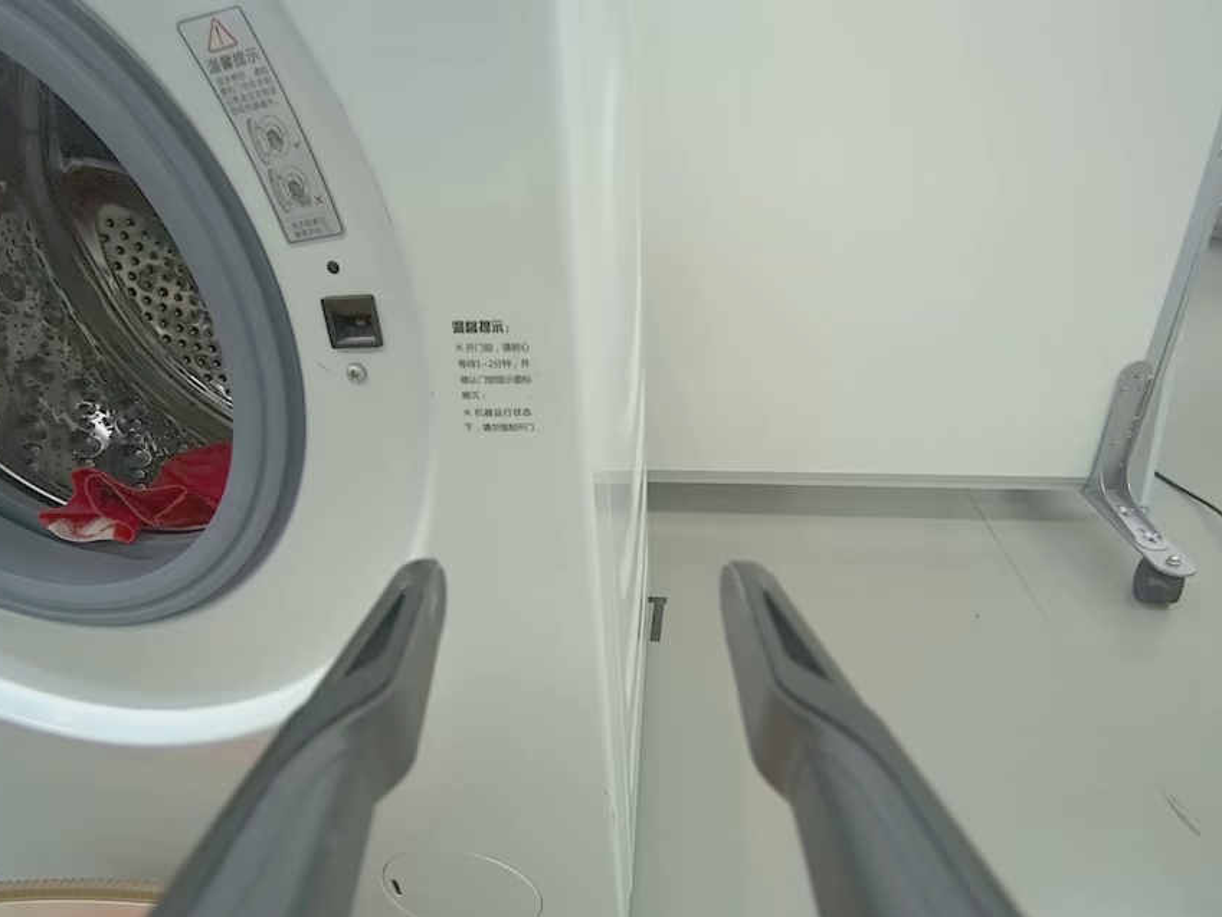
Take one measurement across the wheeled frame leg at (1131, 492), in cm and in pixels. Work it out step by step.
True size ≈ 23.8 cm
Edges: (1113, 398), (1153, 602)
Apparent size = √((1153 - 1113)² + (602 - 398)²) = 208 px
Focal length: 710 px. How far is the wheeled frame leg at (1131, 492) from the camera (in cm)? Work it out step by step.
Distance from the camera = focal length × true size / apparent size = 710 × 23.8 / 208 = 81.2 cm
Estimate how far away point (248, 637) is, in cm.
37.7
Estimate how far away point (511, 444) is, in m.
0.276
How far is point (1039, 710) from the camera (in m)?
0.657
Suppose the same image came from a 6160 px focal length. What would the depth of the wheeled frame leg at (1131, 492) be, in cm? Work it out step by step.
Distance from the camera = focal length × true size / apparent size = 6160 × 23.8 / 208 = 704.8 cm
